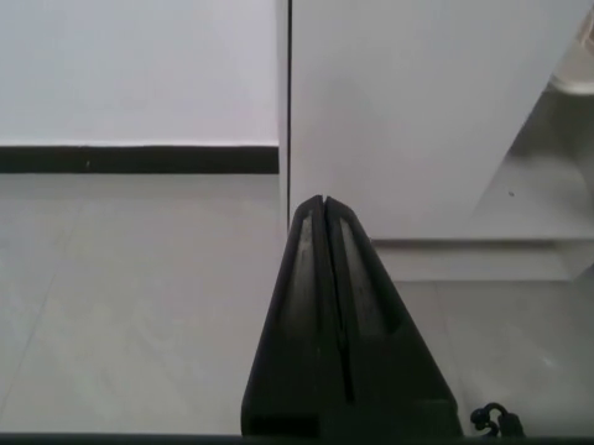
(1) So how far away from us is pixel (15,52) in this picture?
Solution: 673mm
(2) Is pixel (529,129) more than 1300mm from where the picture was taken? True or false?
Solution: False
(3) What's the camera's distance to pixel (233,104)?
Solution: 766mm
